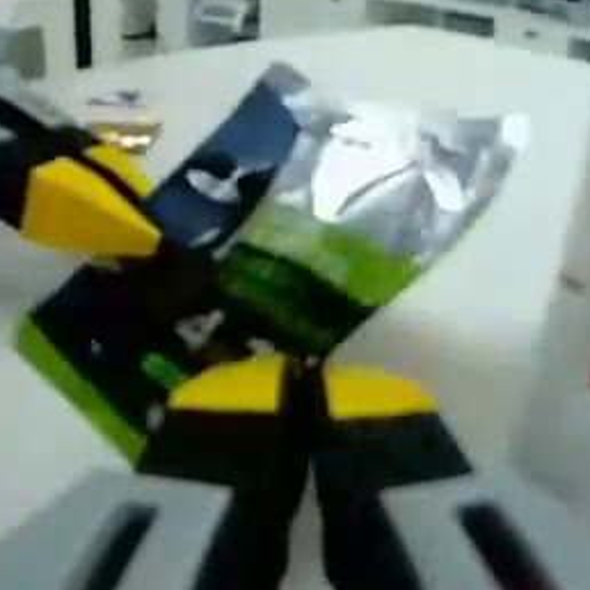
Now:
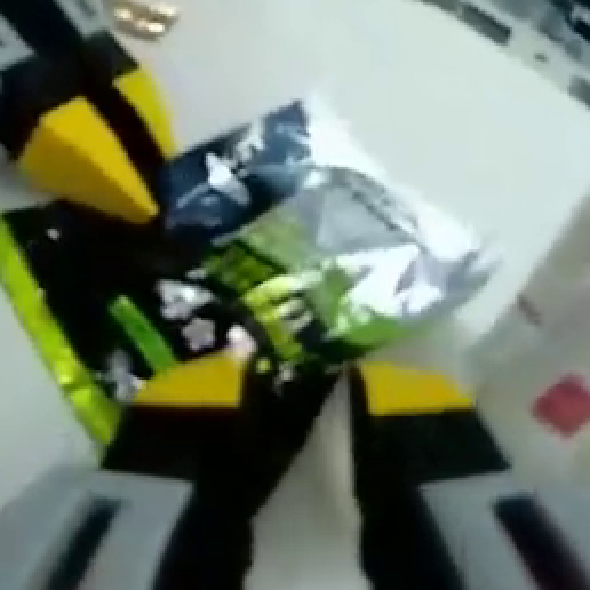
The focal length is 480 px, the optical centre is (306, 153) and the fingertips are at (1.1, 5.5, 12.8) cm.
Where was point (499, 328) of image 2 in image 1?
[552, 312]
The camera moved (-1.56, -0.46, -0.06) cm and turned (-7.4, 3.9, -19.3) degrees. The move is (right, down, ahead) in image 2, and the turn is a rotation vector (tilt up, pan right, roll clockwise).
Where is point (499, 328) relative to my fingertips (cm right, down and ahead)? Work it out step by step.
Same point in image 1: (552, 312)
Lens distortion: significant, but it mostly cancels in the depth
Without the rotation = (552, 312) rotated by (7.4, -3.9, 19.3) degrees = (452, 305)
Parallax in x = 452 − 499 = -47 px
Pixels from centre = 452 − 306 = 146 px
Depth = (focal length × move right − pixels from centre × move ahead) / parallax = (480 × (-1.56) − 146 × (-0.06)) / (-47) = (-748.8 − (-8.76)) / (-47) = -740.04 / (-47) = 15.7 cm
Right of the camera ≈ 7.1 cm
Down from the camera ≈ 6.4 cm
From the fingertips = (right, down, depth) − fingertips = (7.1, 6.4, 15.7) − (1.1, 5.5, 12.8) = (6.0, 0.9, 2.9) cm
Would the fingertips close on that exact spot? no
